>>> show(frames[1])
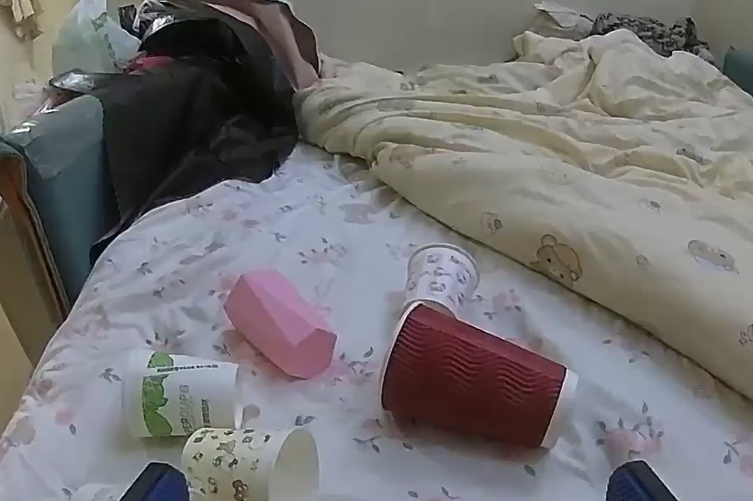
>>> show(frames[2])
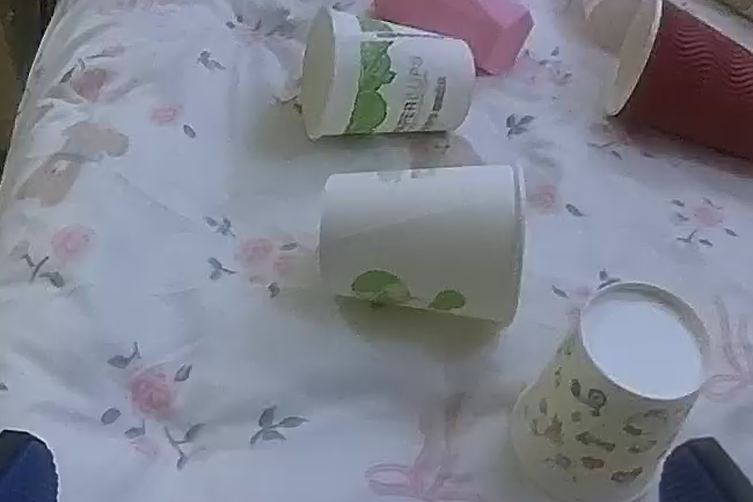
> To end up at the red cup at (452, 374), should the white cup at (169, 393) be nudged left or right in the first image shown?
Right.
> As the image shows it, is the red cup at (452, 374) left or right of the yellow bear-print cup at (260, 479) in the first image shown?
Right.
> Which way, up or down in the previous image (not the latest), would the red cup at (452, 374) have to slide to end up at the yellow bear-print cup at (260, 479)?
Down.
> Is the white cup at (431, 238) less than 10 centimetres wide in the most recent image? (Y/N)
Y.
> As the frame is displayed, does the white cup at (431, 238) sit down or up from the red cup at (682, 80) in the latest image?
Down.
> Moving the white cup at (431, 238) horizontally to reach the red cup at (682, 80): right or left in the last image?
Right.
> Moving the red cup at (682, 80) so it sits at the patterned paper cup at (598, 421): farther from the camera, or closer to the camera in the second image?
Closer.
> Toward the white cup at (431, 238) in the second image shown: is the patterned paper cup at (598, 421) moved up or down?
Up.
